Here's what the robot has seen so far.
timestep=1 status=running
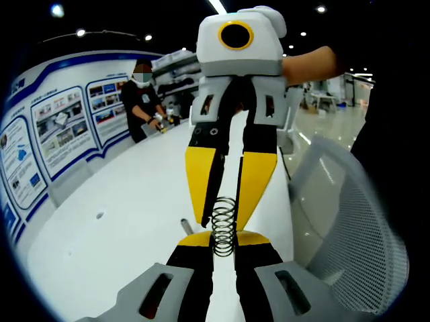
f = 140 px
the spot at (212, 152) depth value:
8.7 cm
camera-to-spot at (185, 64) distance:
228.0 cm
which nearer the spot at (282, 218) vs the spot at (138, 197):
the spot at (282, 218)
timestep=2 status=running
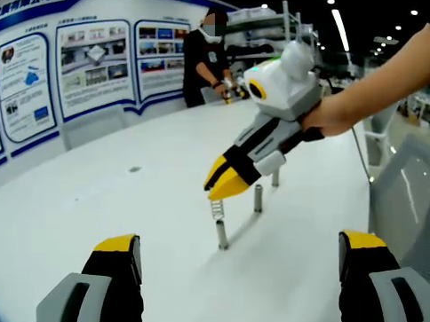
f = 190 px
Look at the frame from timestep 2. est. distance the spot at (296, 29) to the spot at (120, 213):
323.7 cm
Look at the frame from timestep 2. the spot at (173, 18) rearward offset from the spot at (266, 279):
189.5 cm
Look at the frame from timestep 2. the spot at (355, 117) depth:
18.0 cm
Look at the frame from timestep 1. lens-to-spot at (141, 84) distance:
121.7 cm
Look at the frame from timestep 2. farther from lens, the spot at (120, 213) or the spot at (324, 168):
the spot at (324, 168)
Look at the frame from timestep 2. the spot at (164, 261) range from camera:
25.5 cm
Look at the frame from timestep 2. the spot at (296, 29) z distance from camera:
224.4 cm
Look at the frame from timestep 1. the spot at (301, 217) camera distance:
27.9 cm
